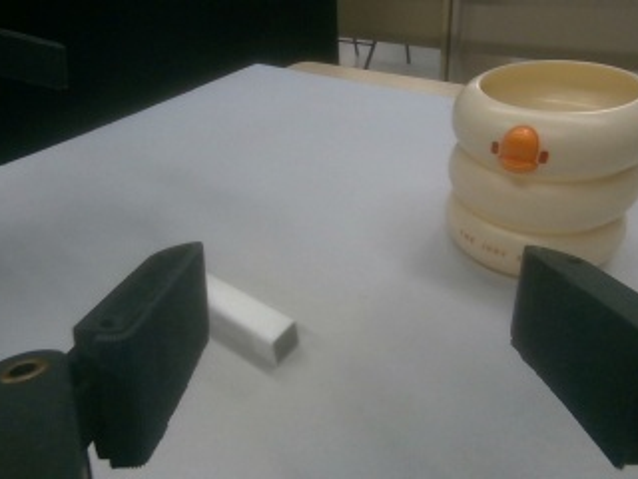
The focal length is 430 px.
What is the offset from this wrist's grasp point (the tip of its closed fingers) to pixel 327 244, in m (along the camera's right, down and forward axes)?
(-0.003, -0.003, 0.190)

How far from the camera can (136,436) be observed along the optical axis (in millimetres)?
67

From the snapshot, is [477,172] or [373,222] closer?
[477,172]

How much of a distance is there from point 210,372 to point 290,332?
48mm

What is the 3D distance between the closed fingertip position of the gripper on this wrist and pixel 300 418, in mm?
120

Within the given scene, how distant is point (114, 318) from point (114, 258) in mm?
277

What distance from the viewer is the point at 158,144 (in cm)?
46.9

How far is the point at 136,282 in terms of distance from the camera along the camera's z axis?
0.077 metres

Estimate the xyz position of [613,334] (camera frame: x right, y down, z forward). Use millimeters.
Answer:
(48, 16, 71)

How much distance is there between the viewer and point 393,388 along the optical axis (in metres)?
0.209

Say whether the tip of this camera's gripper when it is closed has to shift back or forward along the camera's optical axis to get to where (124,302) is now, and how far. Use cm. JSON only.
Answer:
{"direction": "back", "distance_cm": 4.1}

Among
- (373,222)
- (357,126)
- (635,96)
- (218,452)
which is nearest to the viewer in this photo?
(218,452)

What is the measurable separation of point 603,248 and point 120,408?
0.258 metres

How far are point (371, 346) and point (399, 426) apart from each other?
4.6 cm

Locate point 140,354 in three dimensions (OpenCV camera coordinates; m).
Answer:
(-0.027, 0.017, 0.066)

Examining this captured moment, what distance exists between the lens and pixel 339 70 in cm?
66.9

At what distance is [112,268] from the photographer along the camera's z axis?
12.11 inches

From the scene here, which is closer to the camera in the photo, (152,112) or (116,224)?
(116,224)

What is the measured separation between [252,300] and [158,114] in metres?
0.392

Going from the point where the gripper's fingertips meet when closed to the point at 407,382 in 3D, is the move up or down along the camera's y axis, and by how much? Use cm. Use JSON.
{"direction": "down", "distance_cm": 6.3}

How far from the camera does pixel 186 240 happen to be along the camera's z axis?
0.324 meters

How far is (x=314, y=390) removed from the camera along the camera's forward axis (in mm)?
214

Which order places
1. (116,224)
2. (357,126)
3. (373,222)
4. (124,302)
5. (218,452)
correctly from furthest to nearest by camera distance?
(357,126)
(116,224)
(373,222)
(218,452)
(124,302)

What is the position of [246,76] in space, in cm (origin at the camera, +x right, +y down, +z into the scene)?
(-10.3, -23.1, 61.5)

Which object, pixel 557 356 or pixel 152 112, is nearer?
pixel 557 356

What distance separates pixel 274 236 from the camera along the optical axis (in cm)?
31.6

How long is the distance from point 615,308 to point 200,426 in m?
0.187
